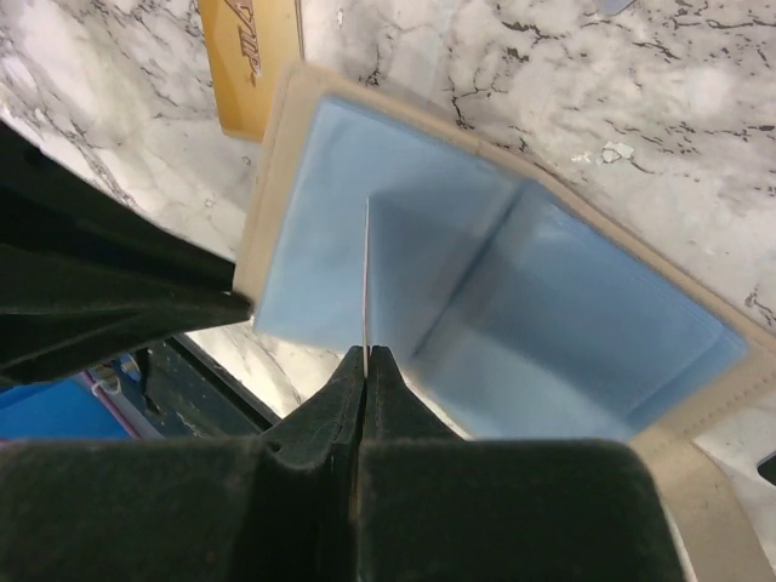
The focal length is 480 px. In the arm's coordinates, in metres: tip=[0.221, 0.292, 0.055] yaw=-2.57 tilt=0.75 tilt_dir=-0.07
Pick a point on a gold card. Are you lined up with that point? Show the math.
Gold card: at (251, 35)
Spot straight below the gripper: (416, 324)
Error right in the picture ~ -0.084 m
Error up in the picture ~ 0.093 m
Picture right, in the arm's axes = (cos(yaw), sin(yaw)) = (cos(-2.57), sin(-2.57)) = (-0.841, -0.541)
Picture up, in the arm's axes = (-sin(yaw), cos(yaw)) = (0.541, -0.841)
Move = error right * picture right + error up * picture up = -0.084 * (-0.841, -0.541) + 0.093 * (0.541, -0.841) = (0.121, -0.033) m
Target = tip + move = (0.221, 0.292) + (0.121, -0.033) = (0.342, 0.259) m
Distance to move = sqrt(0.121**2 + (-0.033)**2) = 0.125 m
Lined up (within 0.02 m)? 0.125 >= 0.02, so no
